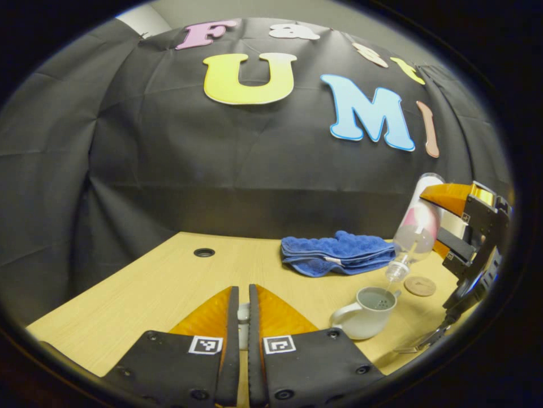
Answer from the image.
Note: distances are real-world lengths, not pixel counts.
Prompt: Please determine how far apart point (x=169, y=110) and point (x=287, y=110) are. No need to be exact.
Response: 16 in

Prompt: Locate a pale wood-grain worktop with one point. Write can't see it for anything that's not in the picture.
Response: (x=151, y=289)

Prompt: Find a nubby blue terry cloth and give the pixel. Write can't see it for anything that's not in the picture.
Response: (x=338, y=253)

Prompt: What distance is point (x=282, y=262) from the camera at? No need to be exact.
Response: 17 in

